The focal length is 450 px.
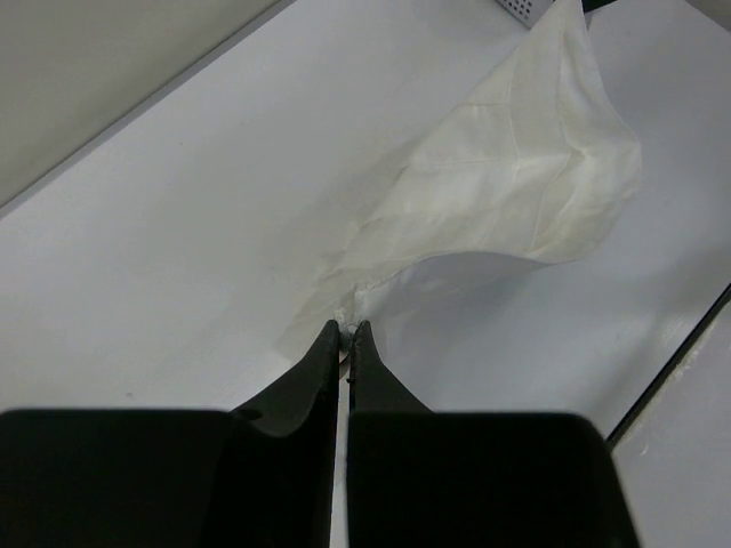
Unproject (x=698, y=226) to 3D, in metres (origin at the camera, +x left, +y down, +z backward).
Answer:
(-0.432, -0.067, -0.576)

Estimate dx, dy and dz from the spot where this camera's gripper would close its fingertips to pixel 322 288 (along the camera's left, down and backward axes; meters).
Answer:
(0.045, -0.005, -0.385)

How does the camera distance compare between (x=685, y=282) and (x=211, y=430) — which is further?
(x=685, y=282)

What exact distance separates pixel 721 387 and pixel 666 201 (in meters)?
0.239

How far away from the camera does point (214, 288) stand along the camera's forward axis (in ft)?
1.757

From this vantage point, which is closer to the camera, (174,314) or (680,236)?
(174,314)

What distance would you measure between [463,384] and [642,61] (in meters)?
0.540

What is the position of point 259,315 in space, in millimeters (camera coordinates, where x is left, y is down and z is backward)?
(124, 44, -528)

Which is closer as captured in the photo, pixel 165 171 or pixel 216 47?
pixel 165 171

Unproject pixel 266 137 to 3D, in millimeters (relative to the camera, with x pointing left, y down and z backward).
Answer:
(131, -186, -592)

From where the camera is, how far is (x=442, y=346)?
0.524 meters

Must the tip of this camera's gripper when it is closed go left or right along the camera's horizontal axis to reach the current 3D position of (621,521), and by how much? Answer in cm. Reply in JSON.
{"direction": "right", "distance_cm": 2.3}

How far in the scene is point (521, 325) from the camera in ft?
1.748

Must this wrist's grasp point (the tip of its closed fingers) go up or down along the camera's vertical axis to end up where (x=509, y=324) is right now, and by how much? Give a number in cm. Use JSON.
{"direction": "down", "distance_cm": 3.9}

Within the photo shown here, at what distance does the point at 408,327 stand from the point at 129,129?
17.63 inches

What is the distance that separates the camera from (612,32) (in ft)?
2.153

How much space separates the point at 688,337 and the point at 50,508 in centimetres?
65.5

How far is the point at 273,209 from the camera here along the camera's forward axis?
565 millimetres

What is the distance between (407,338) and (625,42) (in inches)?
21.58

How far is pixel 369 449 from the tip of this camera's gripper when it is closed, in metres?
0.117

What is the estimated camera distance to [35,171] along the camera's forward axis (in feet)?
1.853

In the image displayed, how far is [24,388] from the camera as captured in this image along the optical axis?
499 mm

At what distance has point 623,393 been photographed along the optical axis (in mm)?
515

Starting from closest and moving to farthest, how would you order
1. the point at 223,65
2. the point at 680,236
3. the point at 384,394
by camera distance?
the point at 384,394, the point at 680,236, the point at 223,65

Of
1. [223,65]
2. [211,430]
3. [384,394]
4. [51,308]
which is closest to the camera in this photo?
[211,430]

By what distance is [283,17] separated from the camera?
64.8 cm

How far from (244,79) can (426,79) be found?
0.252 m
